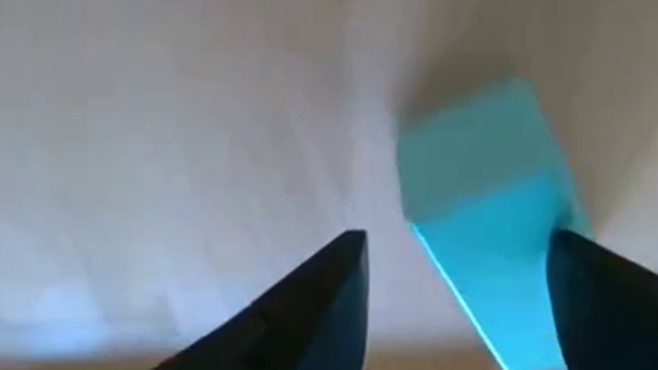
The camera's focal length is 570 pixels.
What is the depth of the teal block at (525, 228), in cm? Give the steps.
Physical size: about 2.9 cm
Edges: (441, 271), (577, 203)
Size in pixels = sqrt((577 - 441)^2 + (271 - 203)^2) = 152 px
Depth = focal length * physical size / size in pixels = 570 * 2.9 / 152 = 10.9 cm
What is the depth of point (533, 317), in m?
0.12
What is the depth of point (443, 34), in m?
0.12
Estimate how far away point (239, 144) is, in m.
0.13
